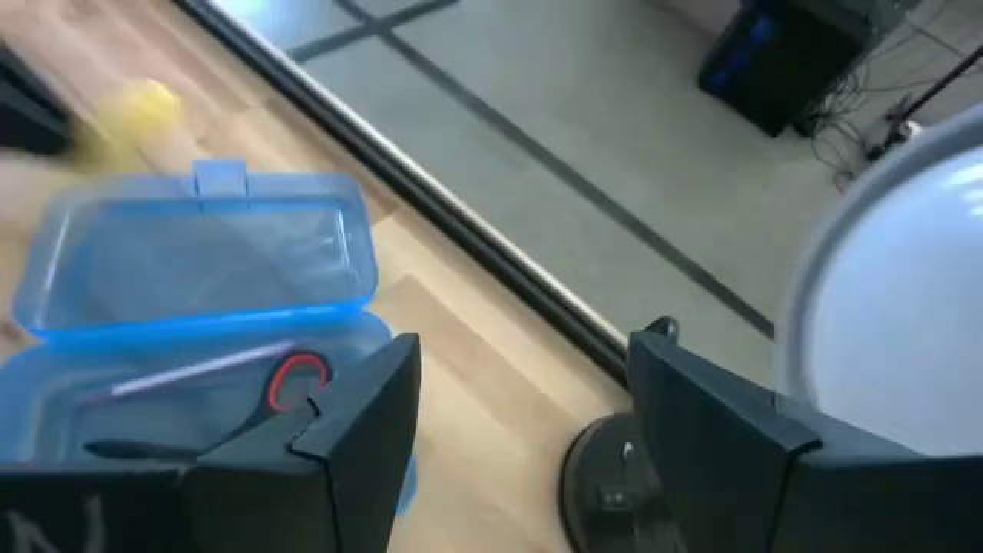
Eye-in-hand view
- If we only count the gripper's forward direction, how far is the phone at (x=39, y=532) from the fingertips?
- I can't answer that: there isn't a phone in the photo.
- Along the approach direction, how far is the pink pen at (x=192, y=369) past the fingertips?
- about 189 millimetres
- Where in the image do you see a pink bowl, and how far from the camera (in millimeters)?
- The camera can't see the pink bowl from here.
